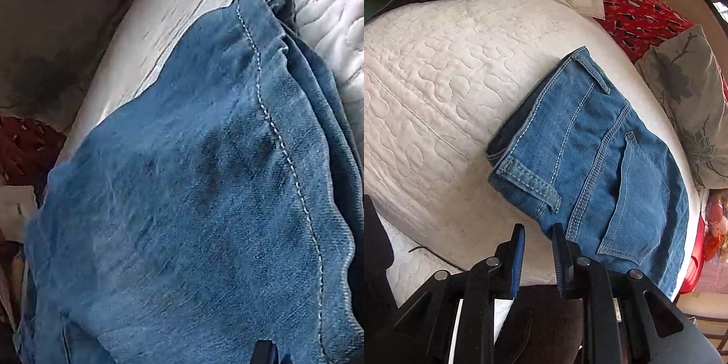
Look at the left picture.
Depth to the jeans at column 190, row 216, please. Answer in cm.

17.9

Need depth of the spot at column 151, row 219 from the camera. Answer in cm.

20.9

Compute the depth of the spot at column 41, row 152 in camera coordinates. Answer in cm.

85.2

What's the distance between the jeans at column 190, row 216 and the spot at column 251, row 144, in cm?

4.9

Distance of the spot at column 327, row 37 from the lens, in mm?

159

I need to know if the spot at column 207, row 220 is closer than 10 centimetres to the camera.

No

